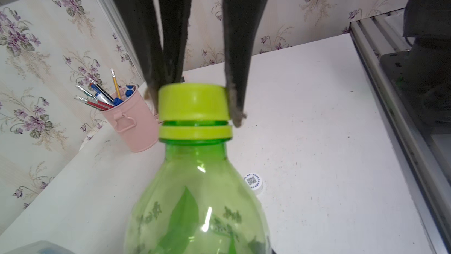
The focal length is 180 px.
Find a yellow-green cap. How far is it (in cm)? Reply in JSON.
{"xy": [191, 103], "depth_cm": 6.7}
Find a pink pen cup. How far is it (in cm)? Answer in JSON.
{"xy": [131, 118], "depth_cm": 38.2}
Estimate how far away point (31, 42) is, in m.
0.493
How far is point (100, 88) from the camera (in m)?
0.413
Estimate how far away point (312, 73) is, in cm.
40.9
